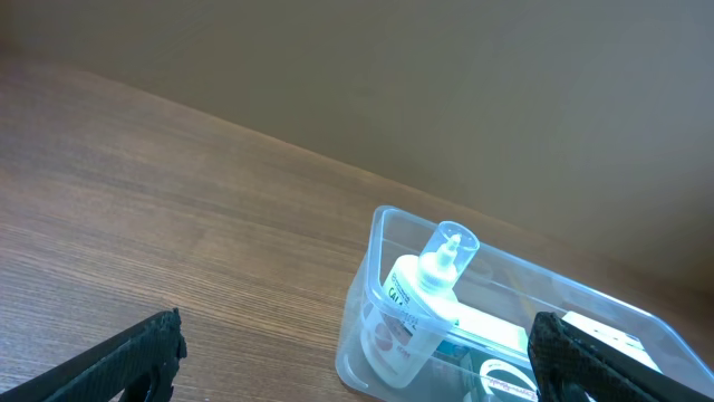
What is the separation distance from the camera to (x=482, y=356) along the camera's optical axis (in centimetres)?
32.1

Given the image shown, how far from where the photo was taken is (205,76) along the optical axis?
1.793 ft

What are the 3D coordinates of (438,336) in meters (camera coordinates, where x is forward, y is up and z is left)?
(0.229, -0.086, -0.051)

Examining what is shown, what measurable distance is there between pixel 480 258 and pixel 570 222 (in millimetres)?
472

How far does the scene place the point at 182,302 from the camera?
280 millimetres

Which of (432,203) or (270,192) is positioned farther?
(432,203)

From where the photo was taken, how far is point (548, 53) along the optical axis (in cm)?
54.2

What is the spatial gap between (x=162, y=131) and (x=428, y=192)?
438mm

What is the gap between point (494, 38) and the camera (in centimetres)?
53.0

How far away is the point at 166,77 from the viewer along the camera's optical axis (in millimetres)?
546

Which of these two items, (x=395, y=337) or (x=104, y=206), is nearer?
(x=395, y=337)

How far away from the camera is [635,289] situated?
2.180 ft

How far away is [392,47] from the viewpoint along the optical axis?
1.747 ft

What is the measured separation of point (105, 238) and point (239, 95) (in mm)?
328

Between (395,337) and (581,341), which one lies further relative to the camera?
(395,337)

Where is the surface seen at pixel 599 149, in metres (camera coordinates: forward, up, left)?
(0.628, 0.092, -0.422)

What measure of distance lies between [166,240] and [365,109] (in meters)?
0.36

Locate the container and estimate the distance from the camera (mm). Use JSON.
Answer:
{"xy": [356, 334], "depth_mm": 267}
